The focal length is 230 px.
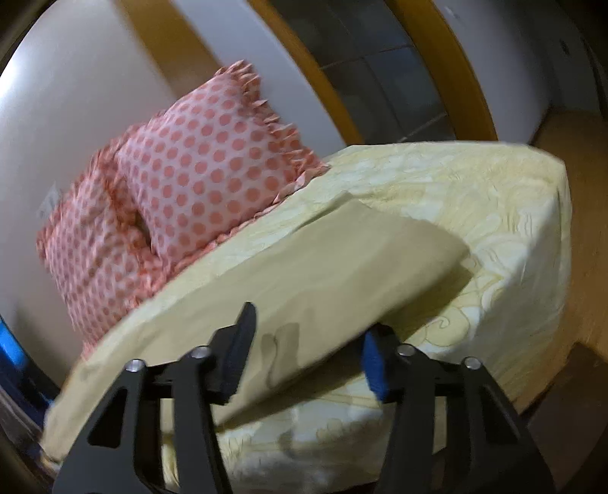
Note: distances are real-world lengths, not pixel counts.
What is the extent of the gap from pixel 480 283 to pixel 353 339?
0.225ft

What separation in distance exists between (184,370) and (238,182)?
0.411 m

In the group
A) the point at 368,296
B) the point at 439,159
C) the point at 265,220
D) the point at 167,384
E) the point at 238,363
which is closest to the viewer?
the point at 167,384

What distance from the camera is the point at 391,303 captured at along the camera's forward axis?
0.313 feet

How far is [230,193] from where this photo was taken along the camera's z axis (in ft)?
1.402

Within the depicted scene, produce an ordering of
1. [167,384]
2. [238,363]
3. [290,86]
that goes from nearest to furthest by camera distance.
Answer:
1. [167,384]
2. [238,363]
3. [290,86]

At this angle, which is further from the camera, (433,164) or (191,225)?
(191,225)

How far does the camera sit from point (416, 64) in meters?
0.929

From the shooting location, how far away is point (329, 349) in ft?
0.306

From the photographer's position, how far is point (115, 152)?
18.15 inches

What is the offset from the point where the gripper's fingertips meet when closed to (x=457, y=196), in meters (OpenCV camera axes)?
(0.115, -0.076, 0.016)

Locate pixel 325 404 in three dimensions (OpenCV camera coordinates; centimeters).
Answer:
(1.0, 6.8, 8.5)

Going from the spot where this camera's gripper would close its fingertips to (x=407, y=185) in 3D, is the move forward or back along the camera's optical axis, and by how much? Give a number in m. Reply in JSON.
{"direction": "forward", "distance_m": 0.077}

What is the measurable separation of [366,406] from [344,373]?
0.067ft

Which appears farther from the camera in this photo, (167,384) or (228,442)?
(228,442)

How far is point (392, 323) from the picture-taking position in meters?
0.103

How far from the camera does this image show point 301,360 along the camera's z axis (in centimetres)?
9.7

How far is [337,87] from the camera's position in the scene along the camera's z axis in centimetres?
87.2

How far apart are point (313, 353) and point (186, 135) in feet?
1.615

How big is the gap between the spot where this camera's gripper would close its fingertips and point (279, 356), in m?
0.031

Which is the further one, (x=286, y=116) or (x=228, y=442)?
(x=286, y=116)

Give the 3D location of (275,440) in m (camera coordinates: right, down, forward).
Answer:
(-0.013, 0.087, 0.079)

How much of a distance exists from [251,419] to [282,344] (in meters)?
0.045

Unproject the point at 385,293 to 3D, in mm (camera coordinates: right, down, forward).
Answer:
(38, 20, 101)

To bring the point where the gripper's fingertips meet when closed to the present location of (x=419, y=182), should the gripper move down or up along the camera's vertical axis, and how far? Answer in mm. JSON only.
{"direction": "up", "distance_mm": 100}

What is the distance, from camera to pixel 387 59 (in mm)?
881

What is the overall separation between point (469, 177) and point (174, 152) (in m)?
0.505
